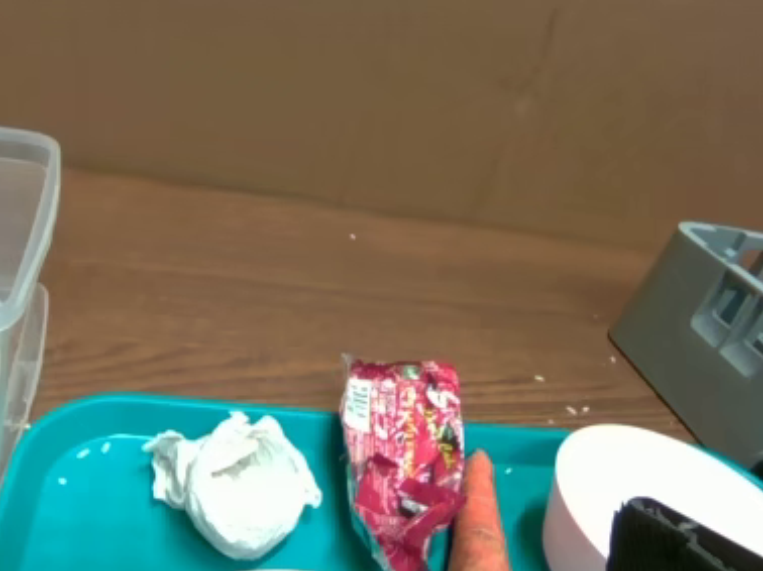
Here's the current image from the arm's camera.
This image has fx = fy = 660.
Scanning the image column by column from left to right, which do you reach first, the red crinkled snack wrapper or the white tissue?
The white tissue
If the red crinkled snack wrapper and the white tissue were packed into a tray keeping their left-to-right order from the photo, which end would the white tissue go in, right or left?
Left
